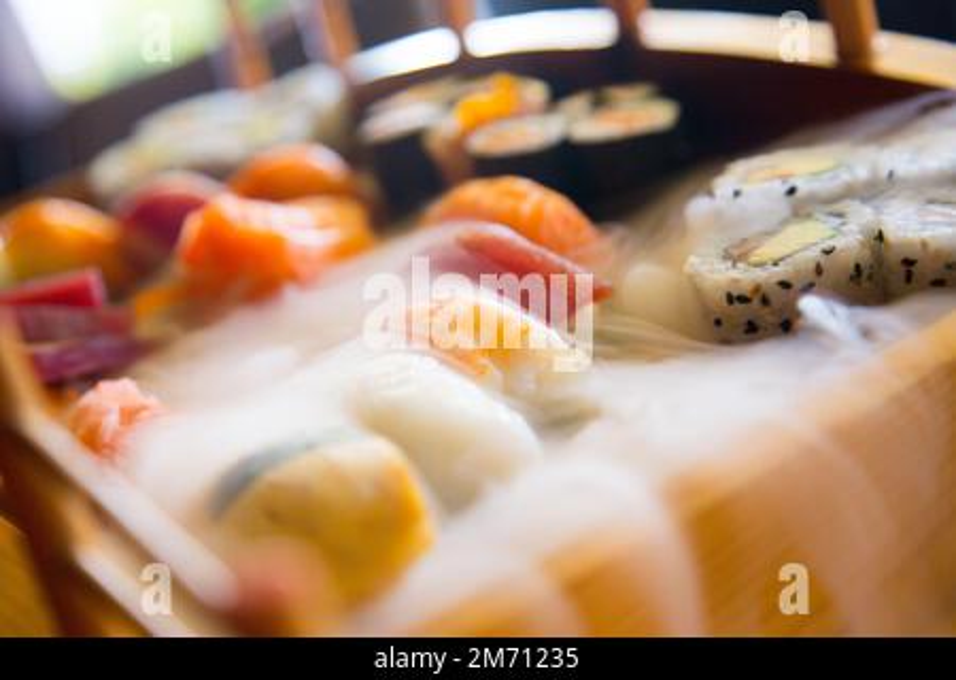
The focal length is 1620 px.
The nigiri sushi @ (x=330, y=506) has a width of 1.3 in.
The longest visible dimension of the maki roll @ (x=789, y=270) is 1.9 in.
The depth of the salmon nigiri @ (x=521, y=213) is 18.0 in.
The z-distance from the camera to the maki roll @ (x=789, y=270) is 16.4 in.
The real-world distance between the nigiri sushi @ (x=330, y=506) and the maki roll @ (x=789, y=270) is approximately 5.9 in.
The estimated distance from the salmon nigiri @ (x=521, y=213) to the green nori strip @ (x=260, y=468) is 5.9 in.
